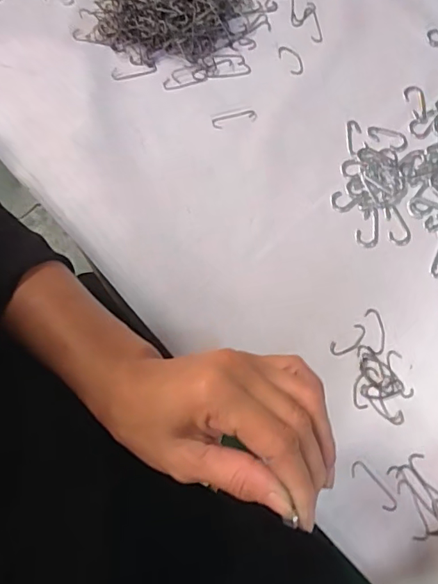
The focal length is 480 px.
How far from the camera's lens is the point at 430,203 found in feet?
1.265

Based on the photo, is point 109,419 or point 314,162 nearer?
point 109,419

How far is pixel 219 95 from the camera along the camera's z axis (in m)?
0.438

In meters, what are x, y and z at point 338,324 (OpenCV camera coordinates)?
(0.098, 0.025, 0.375)

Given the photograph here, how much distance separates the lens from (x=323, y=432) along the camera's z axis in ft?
0.808

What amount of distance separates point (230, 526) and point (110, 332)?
0.289m

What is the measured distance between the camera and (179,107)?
0.438 m

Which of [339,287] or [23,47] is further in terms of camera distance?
[23,47]

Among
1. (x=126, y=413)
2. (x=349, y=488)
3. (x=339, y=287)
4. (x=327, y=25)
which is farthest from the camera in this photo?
(x=327, y=25)

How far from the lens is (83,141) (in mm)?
434

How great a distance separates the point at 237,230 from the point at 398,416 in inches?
7.69

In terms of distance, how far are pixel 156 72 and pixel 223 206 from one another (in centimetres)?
15.3

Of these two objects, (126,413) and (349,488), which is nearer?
(126,413)

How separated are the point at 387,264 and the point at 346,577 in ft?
1.021

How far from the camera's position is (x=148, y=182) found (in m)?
0.416

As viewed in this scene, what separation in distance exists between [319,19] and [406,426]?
0.380 meters

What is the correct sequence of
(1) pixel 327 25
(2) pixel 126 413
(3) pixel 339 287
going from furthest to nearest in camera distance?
(1) pixel 327 25, (3) pixel 339 287, (2) pixel 126 413

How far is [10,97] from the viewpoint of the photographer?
18.08 inches

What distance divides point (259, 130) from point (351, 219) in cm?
11.7

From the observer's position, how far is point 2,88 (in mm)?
462

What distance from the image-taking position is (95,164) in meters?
0.425

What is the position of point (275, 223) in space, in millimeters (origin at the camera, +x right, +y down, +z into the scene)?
(51, -60, 400)

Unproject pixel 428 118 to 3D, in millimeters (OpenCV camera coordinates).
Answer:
(191, -158, 403)
